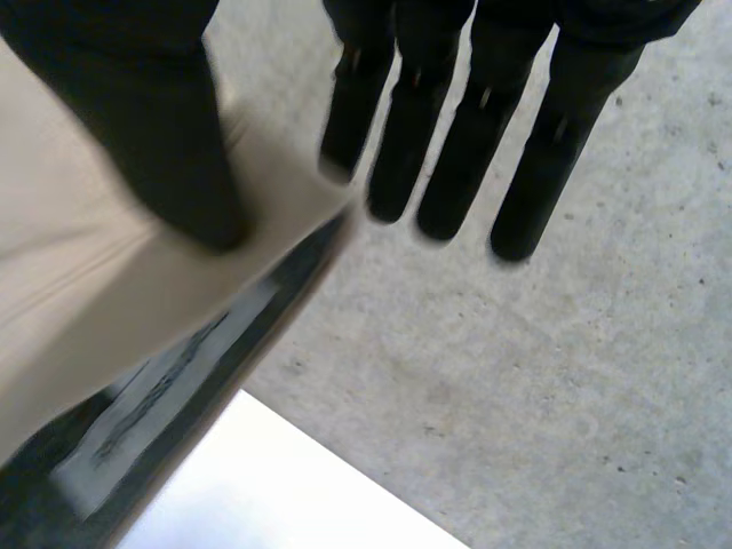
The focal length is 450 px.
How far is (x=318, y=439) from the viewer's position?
636mm

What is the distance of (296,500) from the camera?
49.2 centimetres

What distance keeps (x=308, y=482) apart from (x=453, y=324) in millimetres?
267

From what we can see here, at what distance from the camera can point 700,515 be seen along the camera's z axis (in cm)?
57.6

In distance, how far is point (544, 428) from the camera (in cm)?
59.4

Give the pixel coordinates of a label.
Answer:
(160,388)

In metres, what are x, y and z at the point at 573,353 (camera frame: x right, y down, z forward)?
(0.273, 0.108, 0.580)

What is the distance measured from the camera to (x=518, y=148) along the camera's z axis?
22.41 inches

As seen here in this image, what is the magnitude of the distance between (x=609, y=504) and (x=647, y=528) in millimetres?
57

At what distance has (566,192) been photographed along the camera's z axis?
0.57 meters

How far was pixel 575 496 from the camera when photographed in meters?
0.60

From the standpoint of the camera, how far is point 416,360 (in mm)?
610

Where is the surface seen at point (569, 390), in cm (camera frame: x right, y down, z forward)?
(27.0, 15.6, 58.4)

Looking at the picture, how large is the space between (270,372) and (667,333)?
20.63 inches

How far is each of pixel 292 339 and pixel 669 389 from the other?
49.5 cm
